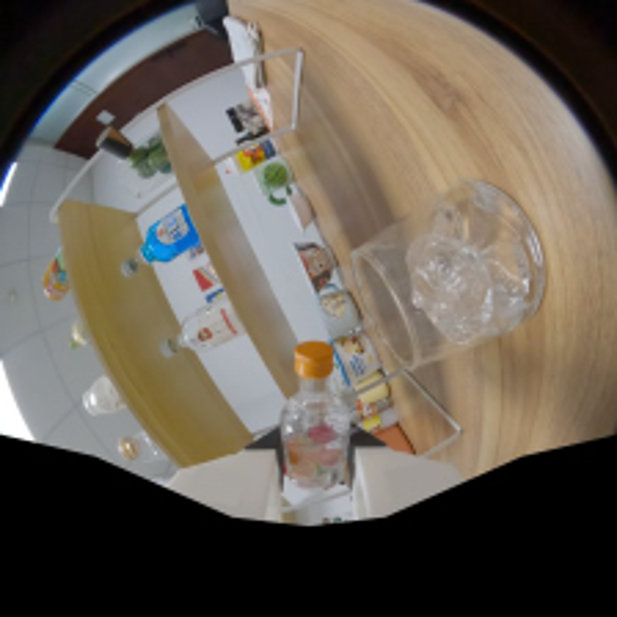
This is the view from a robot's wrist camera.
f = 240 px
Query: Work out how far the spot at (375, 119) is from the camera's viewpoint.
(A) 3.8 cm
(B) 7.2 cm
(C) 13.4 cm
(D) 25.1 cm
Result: (C) 13.4 cm
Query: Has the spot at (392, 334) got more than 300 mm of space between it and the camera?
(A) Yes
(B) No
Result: (B) No
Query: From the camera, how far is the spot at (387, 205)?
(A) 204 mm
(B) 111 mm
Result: (A) 204 mm
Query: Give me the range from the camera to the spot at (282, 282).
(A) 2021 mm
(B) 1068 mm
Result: (A) 2021 mm
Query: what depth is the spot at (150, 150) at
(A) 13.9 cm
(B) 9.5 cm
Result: (A) 13.9 cm
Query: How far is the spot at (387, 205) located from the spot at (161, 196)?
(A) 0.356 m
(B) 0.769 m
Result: (A) 0.356 m
